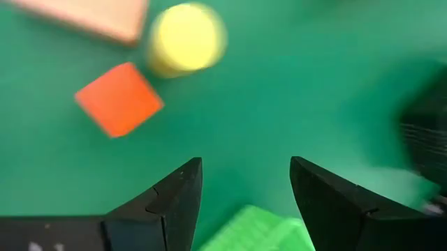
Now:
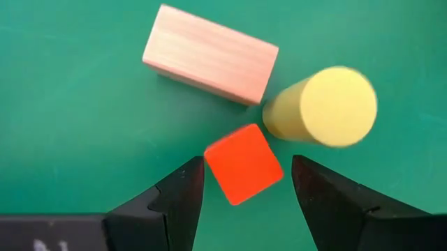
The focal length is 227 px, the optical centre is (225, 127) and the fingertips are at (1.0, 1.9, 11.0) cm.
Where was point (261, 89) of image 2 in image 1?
[130, 25]
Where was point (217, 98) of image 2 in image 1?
[95, 41]
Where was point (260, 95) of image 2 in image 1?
[131, 32]
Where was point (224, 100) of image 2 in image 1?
[102, 43]
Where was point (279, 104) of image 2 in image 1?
[149, 41]
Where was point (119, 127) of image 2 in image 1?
out of view
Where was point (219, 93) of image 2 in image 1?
[92, 32]
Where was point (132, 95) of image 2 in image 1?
out of view
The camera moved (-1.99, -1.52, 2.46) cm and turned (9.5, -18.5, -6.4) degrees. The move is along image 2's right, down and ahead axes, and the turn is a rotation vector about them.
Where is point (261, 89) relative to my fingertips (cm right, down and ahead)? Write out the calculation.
In image 1: (130, 25)
Lens distortion: small
With the camera's turn undone = (130, 25) rotated by (-9.5, 18.5, 6.4) degrees = (220, 68)
Shift in x = 220 − 261 = -41 px
Pixels from centre = 220 − 225 = -5 px
Depth = (focal length × move right − pixels from centre × move ahead) ÷ shift = (227 × (-1.99) − (-5) × 2.46) ÷ (-41) = (-451.73 − (-12.3)) ÷ (-41) = -439.43 ÷ (-41) = 10.7 cm
Right of the camera = (x − centre x) × depth ÷ focal length = (261 − 225) × 10.7 ÷ 227 = 1.7 cm
Down from the camera = (y − centre y) × depth ÷ focal length = (89 − 127) × 10.7 ÷ 227 = -1.8 cm
Offset = (right, down, depth) − fingertips = (1.7, -1.8, 10.7) − (1.0, 1.9, 11.0) = (0.7, -3.7, -0.3) cm
Between the fingers? no
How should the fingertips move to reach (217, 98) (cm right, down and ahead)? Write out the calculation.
In image 1: (95, 41)
Lens distortion: small
With the camera's turn undone = (95, 41) rotated by (-9.5, 18.5, 6.4) degrees = (190, 81)
Shift in x = 190 − 217 = -27 px
Pixels from centre = 190 − 225 = -35 px
Depth = (focal length × move right − pixels from centre × move ahead) ÷ shift = (227 × (-1.99) − (-35) × 2.46) ÷ (-27) = (-451.73 − (-86.1)) ÷ (-27) = -365.63 ÷ (-27) = 13.5 cm
Right of the camera = (x − centre x) × depth ÷ focal length = (217 − 225) × 13.5 ÷ 227 = -0.5 cm
Down from the camera = (y − centre y) × depth ÷ focal length = (98 − 127) × 13.5 ÷ 227 = -1.7 cm
Offset = (right, down, depth) − fingertips = (-0.5, -1.7, 13.5) − (1.0, 1.9, 11.0) = (-1.5, -3.6, 2.5) cm
Between the fingers? no
